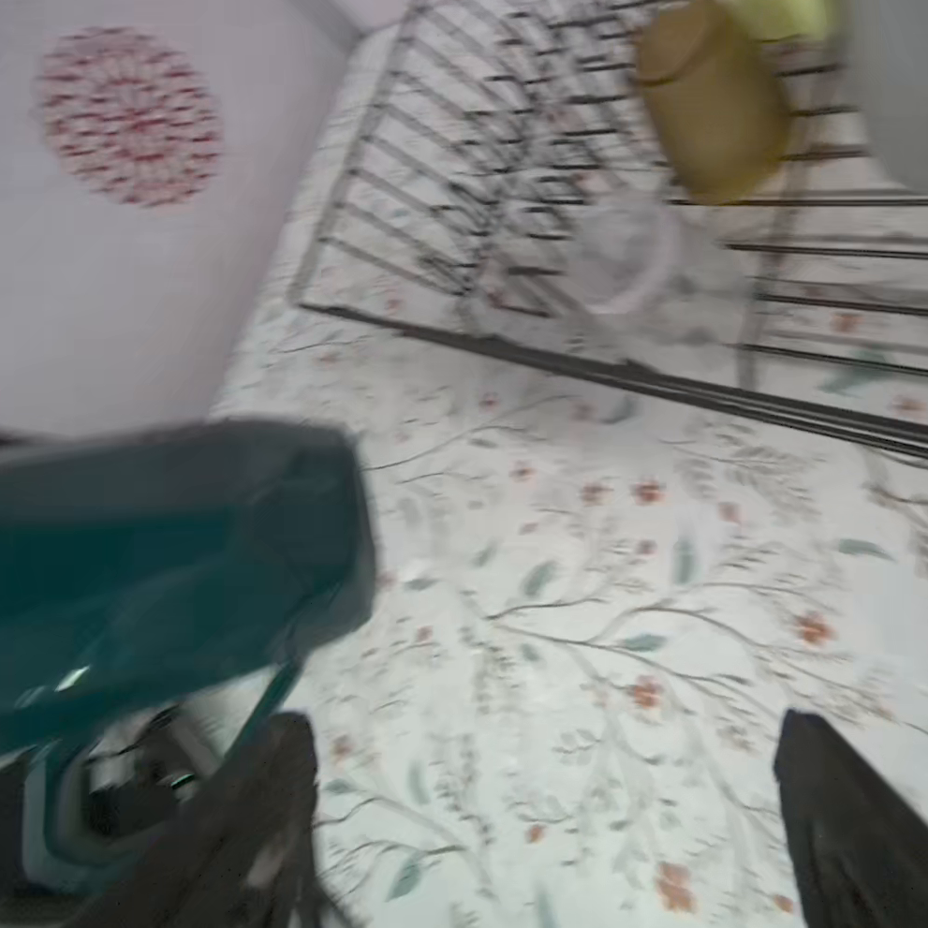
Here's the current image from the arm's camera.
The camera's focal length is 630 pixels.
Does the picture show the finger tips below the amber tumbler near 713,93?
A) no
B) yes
B
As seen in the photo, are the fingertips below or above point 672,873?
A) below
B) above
B
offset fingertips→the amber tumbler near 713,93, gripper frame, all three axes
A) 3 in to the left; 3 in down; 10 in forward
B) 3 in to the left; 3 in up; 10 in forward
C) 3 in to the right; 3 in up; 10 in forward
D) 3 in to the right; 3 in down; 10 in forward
C
